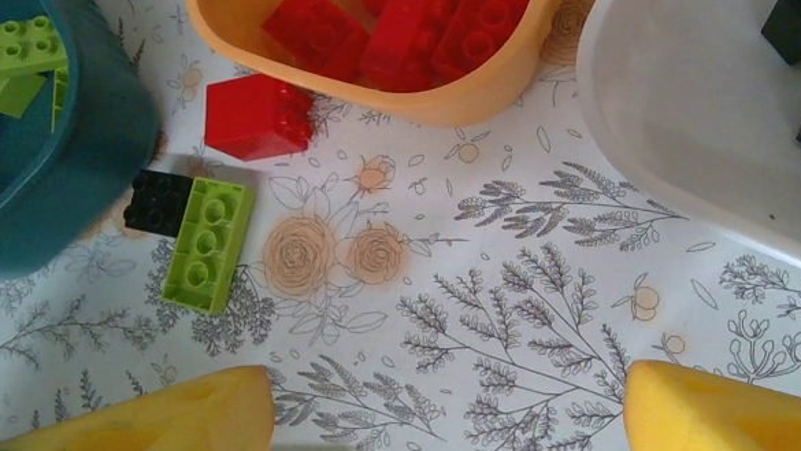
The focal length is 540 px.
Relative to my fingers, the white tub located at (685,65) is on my right.
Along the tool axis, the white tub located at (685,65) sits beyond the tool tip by 15.8 cm.
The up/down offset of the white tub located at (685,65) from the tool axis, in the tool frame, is 2.3 cm up.
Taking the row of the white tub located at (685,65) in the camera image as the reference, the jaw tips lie below it.
